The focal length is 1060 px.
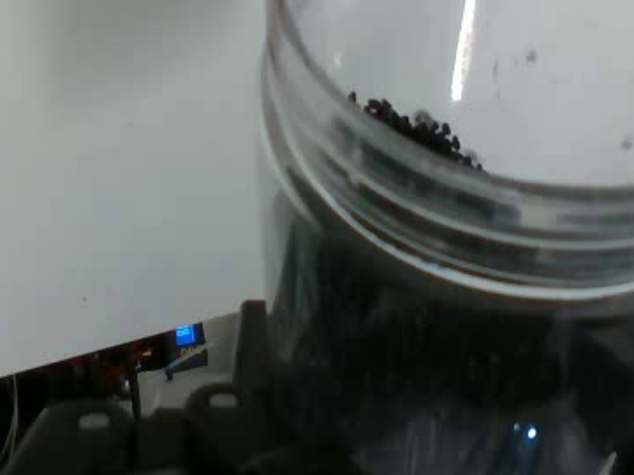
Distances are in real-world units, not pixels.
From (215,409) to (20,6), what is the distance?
6.90 inches

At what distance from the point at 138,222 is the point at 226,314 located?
0.253 ft

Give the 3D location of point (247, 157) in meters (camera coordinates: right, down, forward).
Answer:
(-0.024, -0.028, 0.372)

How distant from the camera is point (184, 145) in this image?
349mm

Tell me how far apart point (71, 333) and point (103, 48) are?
0.114m

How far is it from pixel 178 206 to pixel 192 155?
0.070ft

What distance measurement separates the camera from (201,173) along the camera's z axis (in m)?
0.362

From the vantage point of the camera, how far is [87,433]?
0.446 feet

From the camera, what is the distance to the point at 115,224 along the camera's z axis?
1.156 feet

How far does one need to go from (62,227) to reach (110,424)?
20.9cm

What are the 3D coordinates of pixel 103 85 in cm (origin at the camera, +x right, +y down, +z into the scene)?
(-6.4, -4.5, 31.4)

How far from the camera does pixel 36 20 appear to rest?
0.286 metres

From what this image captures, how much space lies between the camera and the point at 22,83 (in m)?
0.295

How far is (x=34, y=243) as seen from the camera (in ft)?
1.098

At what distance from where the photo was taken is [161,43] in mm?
318

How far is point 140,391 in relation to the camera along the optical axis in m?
0.800

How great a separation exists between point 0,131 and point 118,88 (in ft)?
0.125

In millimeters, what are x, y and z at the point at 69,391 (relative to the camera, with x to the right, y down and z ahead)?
(-167, 105, 715)
